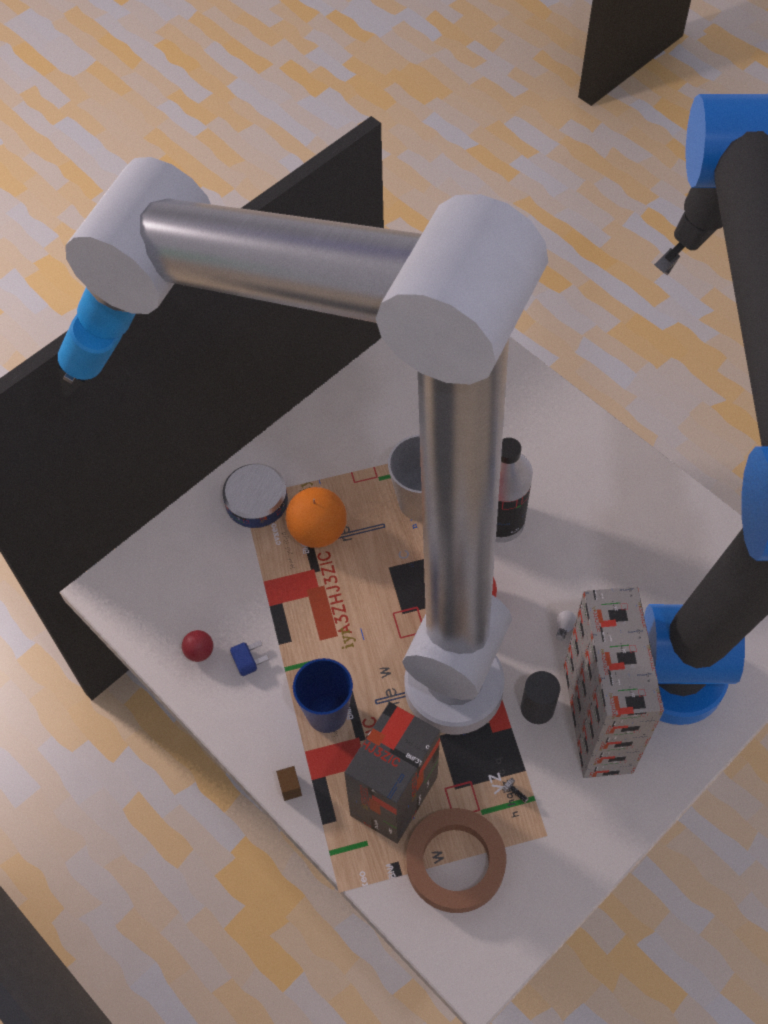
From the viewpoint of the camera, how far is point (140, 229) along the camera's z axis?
3.536 feet

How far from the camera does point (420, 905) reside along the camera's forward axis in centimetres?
145.4

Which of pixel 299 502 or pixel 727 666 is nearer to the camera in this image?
pixel 727 666

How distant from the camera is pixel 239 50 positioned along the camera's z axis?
3.09 metres

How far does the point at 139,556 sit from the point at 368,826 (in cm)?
47.4

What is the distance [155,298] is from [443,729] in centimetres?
68.1

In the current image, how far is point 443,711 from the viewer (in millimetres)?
1532

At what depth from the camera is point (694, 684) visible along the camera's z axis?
1.51 meters

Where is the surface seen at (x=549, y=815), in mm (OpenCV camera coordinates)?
(196, 359, 1503)

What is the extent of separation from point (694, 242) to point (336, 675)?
655mm

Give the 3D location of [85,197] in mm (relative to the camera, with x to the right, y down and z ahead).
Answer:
(-671, -707, 2858)

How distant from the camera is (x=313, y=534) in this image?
1.63 m

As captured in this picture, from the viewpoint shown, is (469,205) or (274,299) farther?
(274,299)

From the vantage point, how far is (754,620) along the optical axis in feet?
4.09

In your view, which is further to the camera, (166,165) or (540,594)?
(540,594)

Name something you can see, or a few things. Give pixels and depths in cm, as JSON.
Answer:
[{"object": "cylinder", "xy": [540, 697], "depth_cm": 150.4}]

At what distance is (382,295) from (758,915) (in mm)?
1519

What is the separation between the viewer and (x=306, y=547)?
168.5cm
